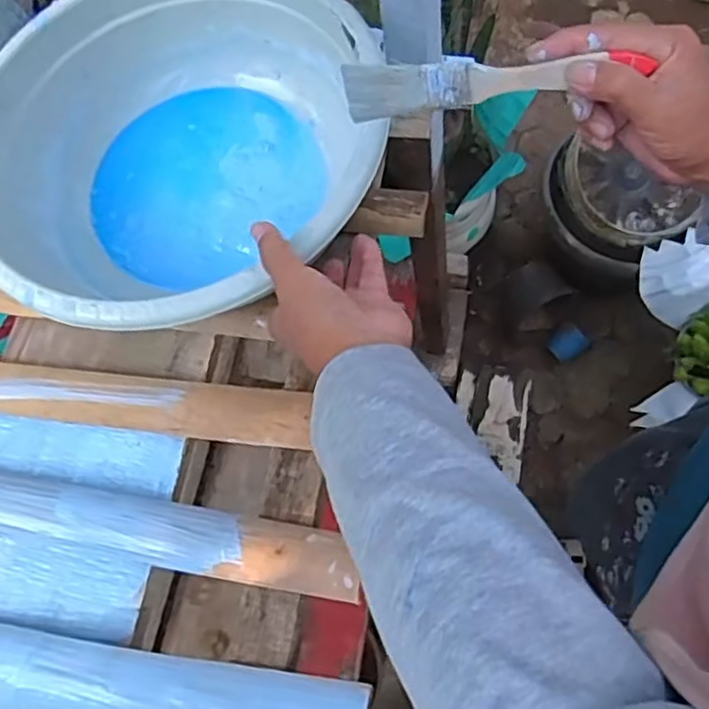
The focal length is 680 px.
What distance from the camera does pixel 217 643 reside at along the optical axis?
0.974m

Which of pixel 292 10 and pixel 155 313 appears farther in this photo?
pixel 292 10

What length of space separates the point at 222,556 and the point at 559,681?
29.7 cm

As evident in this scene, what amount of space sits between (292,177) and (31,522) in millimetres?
315

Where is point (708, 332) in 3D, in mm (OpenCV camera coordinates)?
(559, -33, 993)

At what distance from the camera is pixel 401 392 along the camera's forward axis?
0.334m

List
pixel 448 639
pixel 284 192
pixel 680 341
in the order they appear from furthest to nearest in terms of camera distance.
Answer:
pixel 680 341
pixel 284 192
pixel 448 639

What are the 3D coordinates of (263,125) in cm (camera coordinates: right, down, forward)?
(-7.6, -20.1, 59.0)

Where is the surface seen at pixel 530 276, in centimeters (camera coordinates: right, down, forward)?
(33.8, -14.9, 124.2)

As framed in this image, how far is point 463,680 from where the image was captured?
253 mm

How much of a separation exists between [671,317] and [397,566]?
94.2cm

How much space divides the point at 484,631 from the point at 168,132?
50.0 centimetres

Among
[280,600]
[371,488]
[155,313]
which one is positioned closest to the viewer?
[371,488]

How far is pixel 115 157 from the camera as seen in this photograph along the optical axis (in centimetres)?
60.0

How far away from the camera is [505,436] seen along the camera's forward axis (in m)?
1.220

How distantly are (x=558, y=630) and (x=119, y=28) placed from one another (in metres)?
0.544

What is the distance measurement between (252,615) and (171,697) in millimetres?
65

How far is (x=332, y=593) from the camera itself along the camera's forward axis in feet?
1.545

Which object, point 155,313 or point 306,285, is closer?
point 306,285

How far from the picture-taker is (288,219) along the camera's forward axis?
551 mm

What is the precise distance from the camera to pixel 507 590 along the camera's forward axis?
266mm

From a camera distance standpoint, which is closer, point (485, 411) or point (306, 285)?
point (306, 285)

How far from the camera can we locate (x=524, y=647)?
0.250 metres
